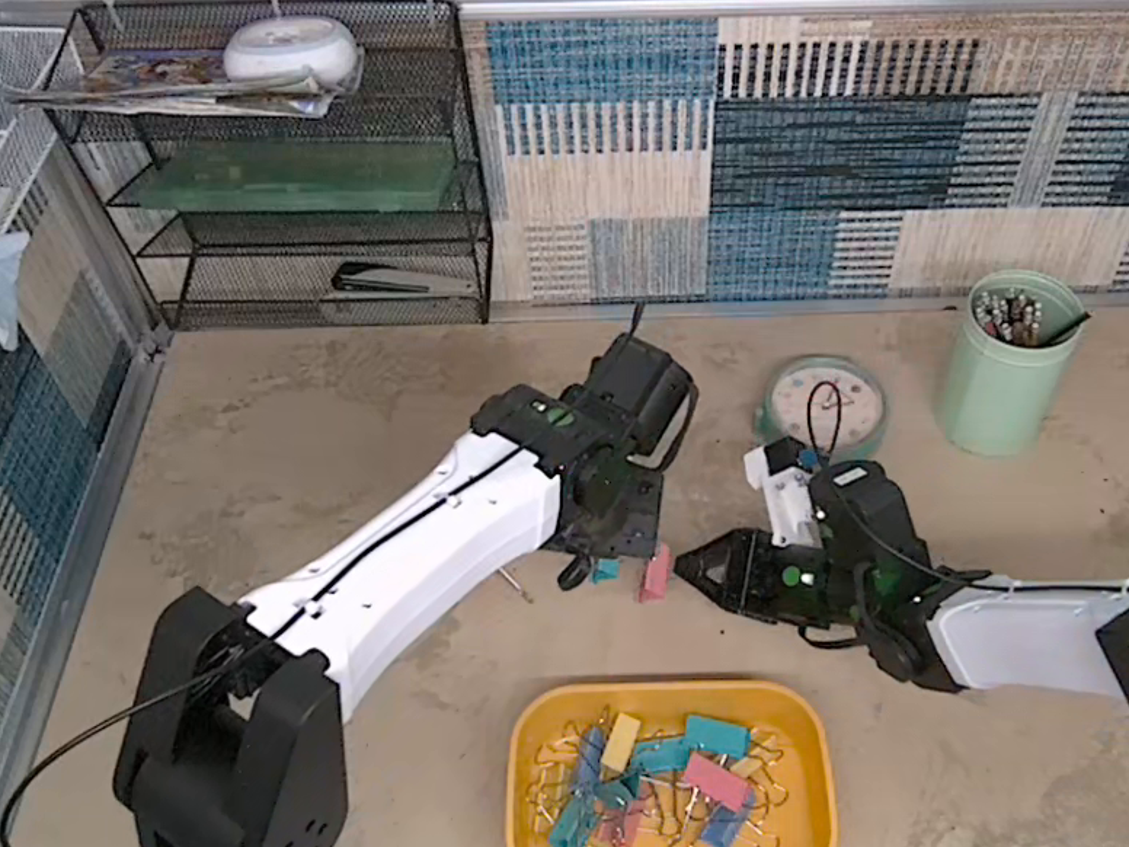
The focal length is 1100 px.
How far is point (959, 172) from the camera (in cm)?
114.7
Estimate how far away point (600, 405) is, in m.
0.696
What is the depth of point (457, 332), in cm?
121.2
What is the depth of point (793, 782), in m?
0.889
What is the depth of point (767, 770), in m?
0.887
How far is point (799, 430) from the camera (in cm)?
109.7
